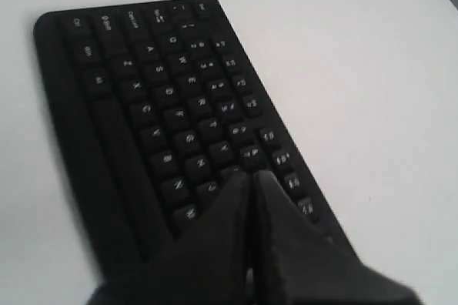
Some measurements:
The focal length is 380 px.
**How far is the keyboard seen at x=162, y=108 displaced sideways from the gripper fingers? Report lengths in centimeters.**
5.5 cm to the left

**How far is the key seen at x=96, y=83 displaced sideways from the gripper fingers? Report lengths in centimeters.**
9.5 cm to the left

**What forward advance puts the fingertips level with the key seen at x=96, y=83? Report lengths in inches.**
5.3 in

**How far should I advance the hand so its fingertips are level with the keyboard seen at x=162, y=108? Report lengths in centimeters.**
13.6 cm

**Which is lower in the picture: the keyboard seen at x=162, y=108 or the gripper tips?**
the gripper tips

